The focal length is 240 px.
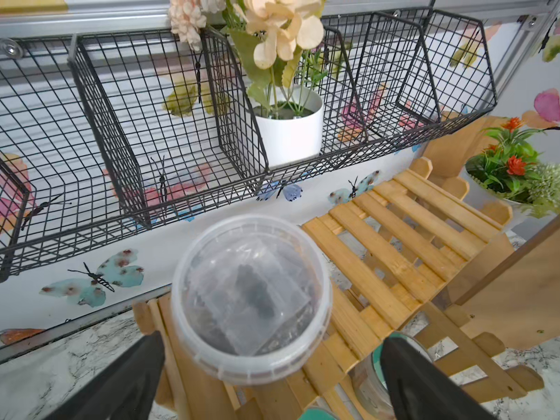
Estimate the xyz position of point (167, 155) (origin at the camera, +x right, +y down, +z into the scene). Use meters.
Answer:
(-0.158, -0.072, 0.327)

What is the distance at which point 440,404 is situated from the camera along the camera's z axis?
64 mm

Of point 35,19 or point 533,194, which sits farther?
point 533,194

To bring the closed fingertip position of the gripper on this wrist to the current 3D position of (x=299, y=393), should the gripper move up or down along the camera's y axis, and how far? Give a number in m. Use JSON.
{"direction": "down", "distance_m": 0.044}

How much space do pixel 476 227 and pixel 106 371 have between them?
27.5cm

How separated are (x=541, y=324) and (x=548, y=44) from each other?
1.804 ft

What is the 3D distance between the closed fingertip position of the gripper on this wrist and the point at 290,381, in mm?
55

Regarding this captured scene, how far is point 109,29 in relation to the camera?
209mm

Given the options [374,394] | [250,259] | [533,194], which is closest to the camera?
[250,259]

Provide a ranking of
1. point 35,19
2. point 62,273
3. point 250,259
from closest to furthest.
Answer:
point 250,259 < point 35,19 < point 62,273

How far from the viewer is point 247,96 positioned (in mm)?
199

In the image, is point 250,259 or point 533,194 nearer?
point 250,259

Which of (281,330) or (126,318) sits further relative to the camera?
(126,318)

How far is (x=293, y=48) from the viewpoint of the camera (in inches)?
6.10

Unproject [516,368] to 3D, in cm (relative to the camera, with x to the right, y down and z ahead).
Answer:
(24.7, 15.5, 25.3)

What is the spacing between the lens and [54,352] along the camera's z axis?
14.47 inches

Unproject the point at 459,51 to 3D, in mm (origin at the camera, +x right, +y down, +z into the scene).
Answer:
(365, -302, 499)

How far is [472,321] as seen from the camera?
37.6 cm

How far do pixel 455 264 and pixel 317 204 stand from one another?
360mm

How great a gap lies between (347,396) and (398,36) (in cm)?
50.6

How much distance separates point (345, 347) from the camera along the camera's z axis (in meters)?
0.149

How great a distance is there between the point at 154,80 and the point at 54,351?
1.426 feet

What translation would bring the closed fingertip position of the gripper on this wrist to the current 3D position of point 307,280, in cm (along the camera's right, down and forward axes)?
(1.5, -2.3, 0.8)

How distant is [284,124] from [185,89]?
0.509ft

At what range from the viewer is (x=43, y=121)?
0.225m

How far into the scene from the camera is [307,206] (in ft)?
1.747

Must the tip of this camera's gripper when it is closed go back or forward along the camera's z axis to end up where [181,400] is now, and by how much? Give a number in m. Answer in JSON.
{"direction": "forward", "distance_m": 0.026}
